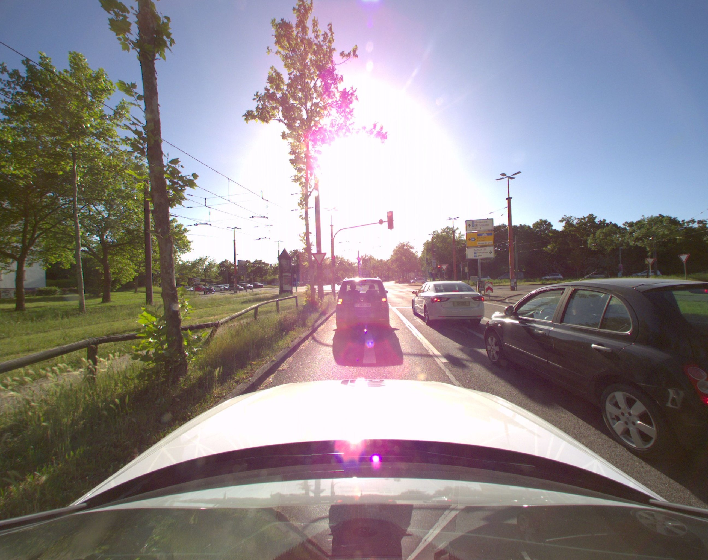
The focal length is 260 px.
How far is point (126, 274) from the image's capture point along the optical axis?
31.1 m

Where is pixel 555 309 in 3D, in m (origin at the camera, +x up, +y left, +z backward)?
(-0.38, -2.49, -3.35)

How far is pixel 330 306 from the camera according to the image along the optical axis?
13499 mm

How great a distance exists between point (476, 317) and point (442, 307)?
105 centimetres

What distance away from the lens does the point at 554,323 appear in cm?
330

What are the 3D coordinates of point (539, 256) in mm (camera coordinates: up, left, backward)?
(4812, -39949, -58548)

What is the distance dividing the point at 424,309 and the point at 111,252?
37855mm

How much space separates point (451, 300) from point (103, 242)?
34.6 m

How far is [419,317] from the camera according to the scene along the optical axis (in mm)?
10556

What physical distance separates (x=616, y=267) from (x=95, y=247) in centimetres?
8656

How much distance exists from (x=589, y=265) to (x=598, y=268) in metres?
1.96

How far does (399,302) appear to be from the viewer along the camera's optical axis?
59.2 ft

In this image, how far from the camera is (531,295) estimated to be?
4.03 metres

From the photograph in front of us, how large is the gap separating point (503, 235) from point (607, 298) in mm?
68954

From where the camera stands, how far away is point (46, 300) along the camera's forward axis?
29281 millimetres

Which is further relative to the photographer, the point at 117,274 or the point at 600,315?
the point at 117,274

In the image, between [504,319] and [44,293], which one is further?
[44,293]

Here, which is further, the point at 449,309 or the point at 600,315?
the point at 449,309

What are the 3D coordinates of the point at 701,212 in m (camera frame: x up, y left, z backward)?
(7.68, -40.24, -31.13)

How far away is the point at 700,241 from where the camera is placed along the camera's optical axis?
167 feet

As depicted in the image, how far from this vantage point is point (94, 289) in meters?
35.7

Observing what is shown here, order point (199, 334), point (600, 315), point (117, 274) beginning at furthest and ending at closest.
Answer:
1. point (117, 274)
2. point (199, 334)
3. point (600, 315)

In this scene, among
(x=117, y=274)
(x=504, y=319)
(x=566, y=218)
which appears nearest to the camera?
(x=504, y=319)
